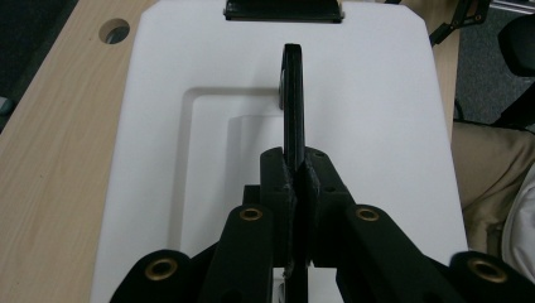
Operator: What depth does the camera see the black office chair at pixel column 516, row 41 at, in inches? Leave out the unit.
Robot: 14.6
